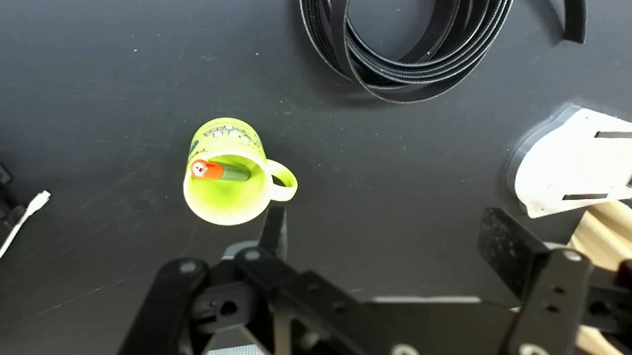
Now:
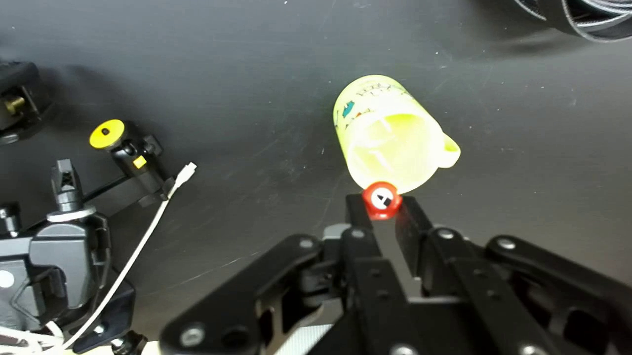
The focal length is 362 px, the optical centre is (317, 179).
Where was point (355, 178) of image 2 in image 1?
[196, 210]
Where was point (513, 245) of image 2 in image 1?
on the gripper
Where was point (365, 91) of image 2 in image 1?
[210, 133]
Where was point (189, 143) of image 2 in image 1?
[41, 173]
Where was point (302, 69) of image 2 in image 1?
[156, 109]
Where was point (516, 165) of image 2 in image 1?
[364, 198]
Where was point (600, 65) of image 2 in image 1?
[419, 119]
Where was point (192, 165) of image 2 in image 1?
[46, 194]
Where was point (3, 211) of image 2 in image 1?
out of view
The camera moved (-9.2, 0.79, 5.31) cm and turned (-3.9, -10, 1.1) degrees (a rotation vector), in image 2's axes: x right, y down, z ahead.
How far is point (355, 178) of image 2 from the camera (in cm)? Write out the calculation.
Same point in image 1: (196, 210)
Lens distortion: small
With the camera's turn undone = (196, 210) rotated by (3.9, 10, -1.1) degrees = (264, 186)
Disparity in x = 264 − 355 = -91 px
Pixels from centre = 264 − 317 = -53 px
Depth = (focal length × move right − pixels from centre × move ahead) / disparity = (362 × (-9.2) − (-53) × 5.31) / (-91) = (-3330.4 − (-281.43)) / (-91) = -3048.97 / (-91) = 33.5 cm
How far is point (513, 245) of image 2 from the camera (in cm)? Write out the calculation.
Same point in image 1: it moves with the camera, so can't triangulate
Estimated depth ≈ 11.8 cm
